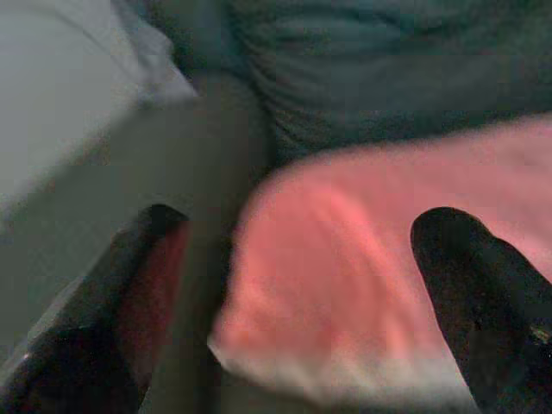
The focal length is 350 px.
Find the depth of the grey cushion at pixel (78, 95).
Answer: The distance from the camera to the grey cushion at pixel (78, 95) is 33.1 cm.
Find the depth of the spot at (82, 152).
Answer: The distance from the camera to the spot at (82, 152) is 31.8 cm.
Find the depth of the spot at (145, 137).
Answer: The distance from the camera to the spot at (145, 137) is 35.4 cm.
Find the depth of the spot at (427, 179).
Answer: The distance from the camera to the spot at (427, 179) is 25.1 cm.
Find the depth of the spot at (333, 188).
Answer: The distance from the camera to the spot at (333, 188) is 26.3 cm.
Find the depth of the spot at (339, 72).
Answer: The distance from the camera to the spot at (339, 72) is 49.9 cm.
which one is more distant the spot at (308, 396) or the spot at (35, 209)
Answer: Of the two, the spot at (308, 396) and the spot at (35, 209), the farther is the spot at (35, 209).
